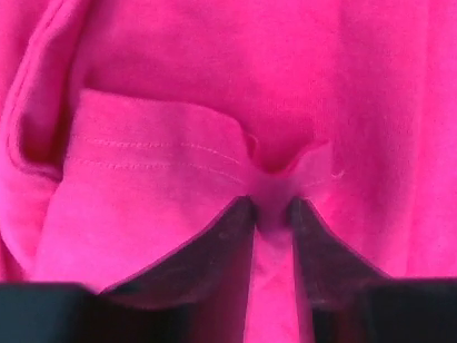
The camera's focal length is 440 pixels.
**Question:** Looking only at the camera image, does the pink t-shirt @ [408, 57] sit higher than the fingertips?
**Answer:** Yes.

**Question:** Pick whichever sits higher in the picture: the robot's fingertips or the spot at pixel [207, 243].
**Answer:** The robot's fingertips.

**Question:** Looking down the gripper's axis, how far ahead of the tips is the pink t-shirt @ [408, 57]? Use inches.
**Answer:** 0.9in forward.

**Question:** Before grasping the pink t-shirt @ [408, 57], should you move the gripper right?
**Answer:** yes

